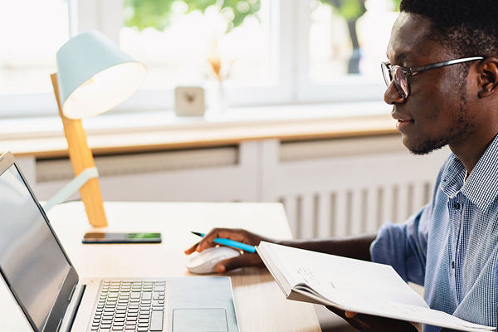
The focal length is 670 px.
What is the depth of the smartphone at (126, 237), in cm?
138.9
